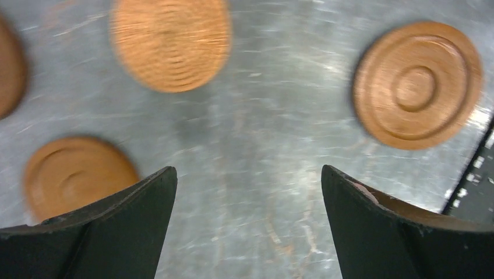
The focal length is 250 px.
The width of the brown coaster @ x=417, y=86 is 0.114 meters.
